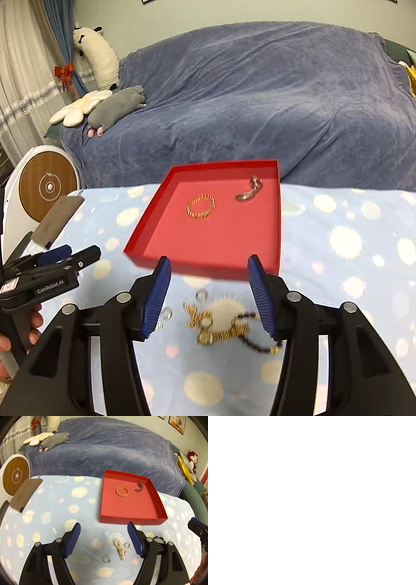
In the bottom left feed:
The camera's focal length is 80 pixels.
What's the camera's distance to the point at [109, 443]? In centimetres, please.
82.3 centimetres.
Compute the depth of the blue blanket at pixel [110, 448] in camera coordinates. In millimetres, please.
737 millimetres.
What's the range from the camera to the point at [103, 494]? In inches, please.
12.4 inches.
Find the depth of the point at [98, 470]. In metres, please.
0.736 metres.
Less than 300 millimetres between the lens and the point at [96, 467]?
No.
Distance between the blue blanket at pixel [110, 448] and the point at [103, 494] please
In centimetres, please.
71.4 centimetres.
